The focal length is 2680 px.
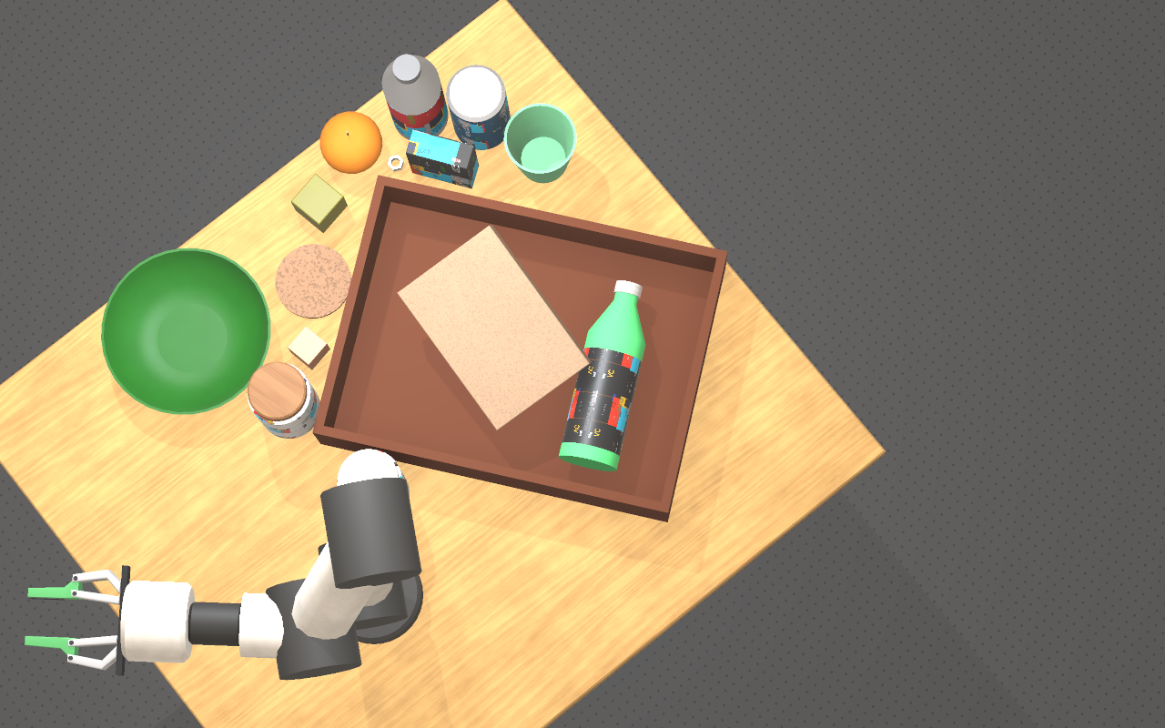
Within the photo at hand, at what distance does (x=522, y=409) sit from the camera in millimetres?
2944

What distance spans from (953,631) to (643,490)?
2.685ft

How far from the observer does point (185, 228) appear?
12.416 ft

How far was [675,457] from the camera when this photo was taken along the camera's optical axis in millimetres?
2924

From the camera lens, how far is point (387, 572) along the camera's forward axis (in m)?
2.483

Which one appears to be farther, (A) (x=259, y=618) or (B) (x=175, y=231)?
(B) (x=175, y=231)

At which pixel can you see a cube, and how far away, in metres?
(308, 348), 3.003 metres

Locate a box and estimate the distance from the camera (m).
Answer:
[494, 327], 2.940 m

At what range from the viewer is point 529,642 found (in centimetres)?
296.4

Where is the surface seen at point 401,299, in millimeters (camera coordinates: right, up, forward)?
(-205, 73, 3040)

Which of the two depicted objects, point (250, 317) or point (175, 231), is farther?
point (175, 231)

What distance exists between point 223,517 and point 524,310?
0.415 meters

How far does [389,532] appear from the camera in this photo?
249.1 centimetres

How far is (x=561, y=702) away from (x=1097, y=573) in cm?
101.6

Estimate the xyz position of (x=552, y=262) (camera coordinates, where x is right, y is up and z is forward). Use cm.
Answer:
(-3.4, 11.5, 304.4)

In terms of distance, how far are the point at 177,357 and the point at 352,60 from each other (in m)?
0.910

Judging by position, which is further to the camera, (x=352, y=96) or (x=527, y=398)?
(x=352, y=96)

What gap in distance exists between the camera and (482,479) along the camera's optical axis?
2.988 meters

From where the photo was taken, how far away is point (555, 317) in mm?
2933
